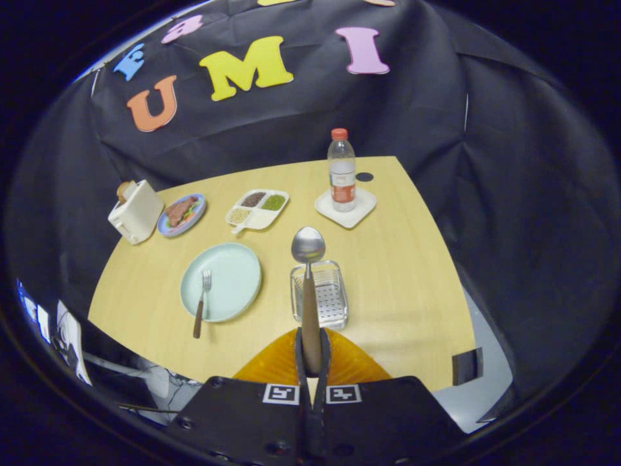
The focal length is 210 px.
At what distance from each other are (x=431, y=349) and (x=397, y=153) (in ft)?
2.819

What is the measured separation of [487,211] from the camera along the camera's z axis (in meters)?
0.628

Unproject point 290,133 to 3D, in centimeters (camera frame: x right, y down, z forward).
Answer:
(-8.8, -47.2, 76.4)

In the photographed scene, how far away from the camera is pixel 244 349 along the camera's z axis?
29.8 centimetres

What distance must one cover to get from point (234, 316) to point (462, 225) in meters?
1.034

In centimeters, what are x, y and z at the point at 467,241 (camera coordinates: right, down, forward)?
(75.8, 4.4, 80.0)

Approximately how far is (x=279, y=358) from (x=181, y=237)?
606 mm

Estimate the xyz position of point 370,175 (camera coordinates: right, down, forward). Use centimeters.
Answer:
(18.7, -21.1, 61.8)

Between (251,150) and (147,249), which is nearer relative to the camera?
(147,249)

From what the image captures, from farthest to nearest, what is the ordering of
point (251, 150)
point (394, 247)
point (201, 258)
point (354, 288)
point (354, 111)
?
point (251, 150)
point (354, 111)
point (201, 258)
point (394, 247)
point (354, 288)

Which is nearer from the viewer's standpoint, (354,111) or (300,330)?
(300,330)

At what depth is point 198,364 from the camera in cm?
27.2

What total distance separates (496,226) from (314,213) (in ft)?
2.432

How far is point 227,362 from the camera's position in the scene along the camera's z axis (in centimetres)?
28.0

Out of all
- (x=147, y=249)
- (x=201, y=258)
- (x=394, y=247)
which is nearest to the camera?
(x=394, y=247)

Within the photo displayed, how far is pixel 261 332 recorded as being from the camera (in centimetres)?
32.3

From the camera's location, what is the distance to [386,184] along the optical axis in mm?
568

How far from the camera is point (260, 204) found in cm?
57.4

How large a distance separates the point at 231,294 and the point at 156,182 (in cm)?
99.2

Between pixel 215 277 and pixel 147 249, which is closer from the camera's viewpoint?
pixel 215 277

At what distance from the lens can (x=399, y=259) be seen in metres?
0.387

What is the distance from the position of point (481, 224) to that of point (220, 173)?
1230 millimetres

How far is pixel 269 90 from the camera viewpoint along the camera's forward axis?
0.612 m
